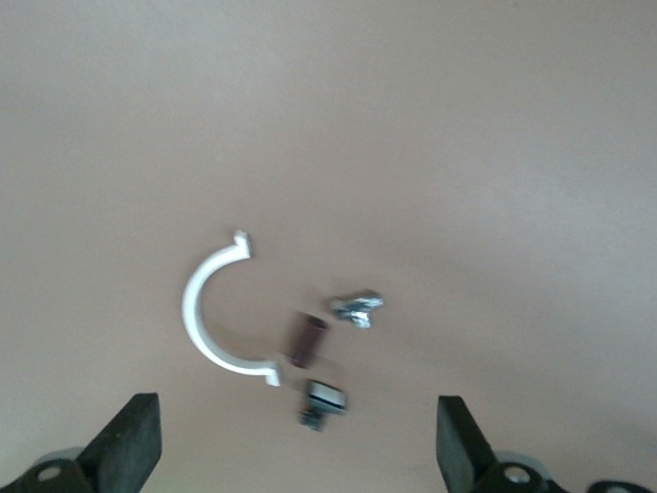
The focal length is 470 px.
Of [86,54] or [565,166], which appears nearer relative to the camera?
[86,54]

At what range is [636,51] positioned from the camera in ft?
1.75

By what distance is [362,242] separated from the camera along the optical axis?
58.0 centimetres

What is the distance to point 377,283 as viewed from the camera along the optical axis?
0.59 m

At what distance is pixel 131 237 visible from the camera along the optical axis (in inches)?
22.48

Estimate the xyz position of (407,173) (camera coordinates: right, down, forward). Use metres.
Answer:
(0.094, -0.088, 0.561)

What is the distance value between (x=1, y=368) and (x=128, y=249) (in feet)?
0.79

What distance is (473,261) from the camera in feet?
1.94

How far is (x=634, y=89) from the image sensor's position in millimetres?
543

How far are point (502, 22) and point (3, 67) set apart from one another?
0.56 meters

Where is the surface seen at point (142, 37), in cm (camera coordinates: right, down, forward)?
(-20.6, -23.2, 51.6)

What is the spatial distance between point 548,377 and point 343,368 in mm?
277

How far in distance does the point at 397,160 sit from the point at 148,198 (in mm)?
300

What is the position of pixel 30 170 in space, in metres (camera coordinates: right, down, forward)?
(-0.350, -0.089, 0.548)

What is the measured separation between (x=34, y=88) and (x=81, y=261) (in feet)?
0.68

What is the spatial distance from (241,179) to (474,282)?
1.038 ft

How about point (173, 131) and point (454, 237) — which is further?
point (454, 237)

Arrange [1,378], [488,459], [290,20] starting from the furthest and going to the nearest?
[1,378] > [290,20] > [488,459]

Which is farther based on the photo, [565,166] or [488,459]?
[565,166]

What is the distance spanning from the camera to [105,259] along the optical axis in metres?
0.58

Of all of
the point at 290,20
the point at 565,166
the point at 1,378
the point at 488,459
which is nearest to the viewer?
the point at 488,459

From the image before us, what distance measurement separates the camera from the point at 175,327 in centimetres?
60.1

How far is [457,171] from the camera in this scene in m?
0.56
